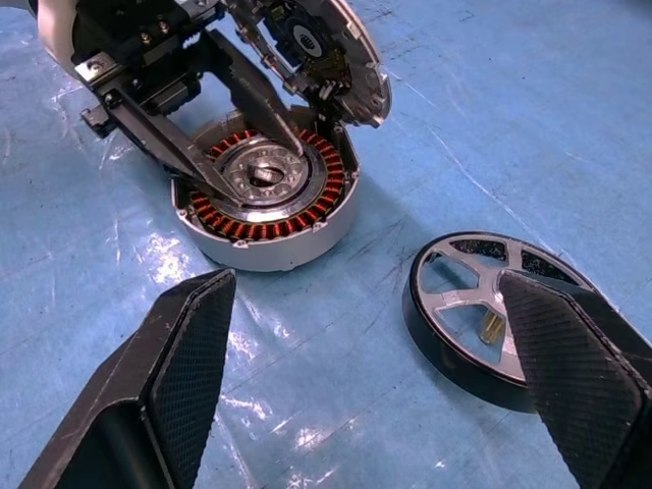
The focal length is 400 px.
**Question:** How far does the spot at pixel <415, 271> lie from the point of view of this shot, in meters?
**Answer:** About 0.169 m.

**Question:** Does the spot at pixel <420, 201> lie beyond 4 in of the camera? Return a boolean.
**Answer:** True

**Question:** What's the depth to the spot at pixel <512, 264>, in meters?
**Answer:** It's about 0.178 m away.

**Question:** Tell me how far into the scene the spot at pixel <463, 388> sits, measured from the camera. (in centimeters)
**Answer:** 15.1 cm or so.

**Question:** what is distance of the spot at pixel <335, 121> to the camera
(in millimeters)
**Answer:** Around 204 mm.

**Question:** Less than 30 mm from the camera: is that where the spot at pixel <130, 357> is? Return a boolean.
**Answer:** False

